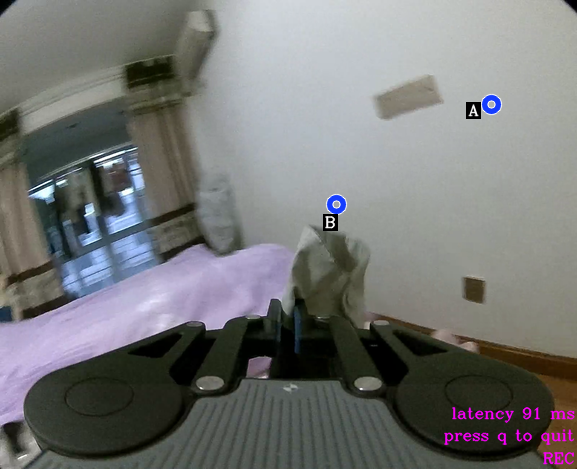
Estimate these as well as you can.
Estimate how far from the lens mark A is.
517 millimetres
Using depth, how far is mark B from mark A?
805 millimetres
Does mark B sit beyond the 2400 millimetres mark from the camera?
no
